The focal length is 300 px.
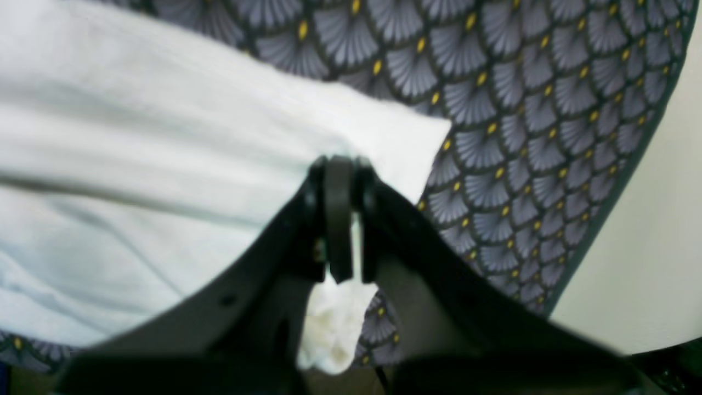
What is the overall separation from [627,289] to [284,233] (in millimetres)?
399

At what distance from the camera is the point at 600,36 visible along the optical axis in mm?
182

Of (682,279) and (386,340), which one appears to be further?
(682,279)

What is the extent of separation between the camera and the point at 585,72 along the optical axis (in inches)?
7.43

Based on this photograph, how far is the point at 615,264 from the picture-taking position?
0.941ft

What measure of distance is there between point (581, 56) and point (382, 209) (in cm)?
18.7

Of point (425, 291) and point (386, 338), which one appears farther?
point (386, 338)

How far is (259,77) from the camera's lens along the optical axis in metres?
0.131

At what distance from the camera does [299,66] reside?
13.5cm

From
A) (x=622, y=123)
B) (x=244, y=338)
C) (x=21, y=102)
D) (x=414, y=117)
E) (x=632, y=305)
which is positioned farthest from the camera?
(x=632, y=305)

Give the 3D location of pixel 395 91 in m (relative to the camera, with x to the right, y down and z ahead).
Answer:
(0.022, -0.054, 0.154)

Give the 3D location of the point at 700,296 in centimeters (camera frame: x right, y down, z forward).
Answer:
(47.2, 13.4, 39.7)

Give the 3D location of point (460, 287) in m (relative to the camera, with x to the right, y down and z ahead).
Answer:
(0.022, 0.018, 0.061)

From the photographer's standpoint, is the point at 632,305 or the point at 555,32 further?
the point at 632,305

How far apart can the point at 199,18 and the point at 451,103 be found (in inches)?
4.97

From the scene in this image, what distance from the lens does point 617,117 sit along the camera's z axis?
0.692 feet

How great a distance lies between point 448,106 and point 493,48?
38mm

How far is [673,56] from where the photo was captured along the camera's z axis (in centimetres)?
21.0

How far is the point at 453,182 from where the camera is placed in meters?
0.186

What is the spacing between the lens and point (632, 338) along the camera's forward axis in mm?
370

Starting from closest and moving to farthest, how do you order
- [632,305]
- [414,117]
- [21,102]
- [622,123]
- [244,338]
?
[244,338] → [21,102] → [414,117] → [622,123] → [632,305]

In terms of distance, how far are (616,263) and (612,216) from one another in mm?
65

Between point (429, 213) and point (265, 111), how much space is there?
0.371 ft
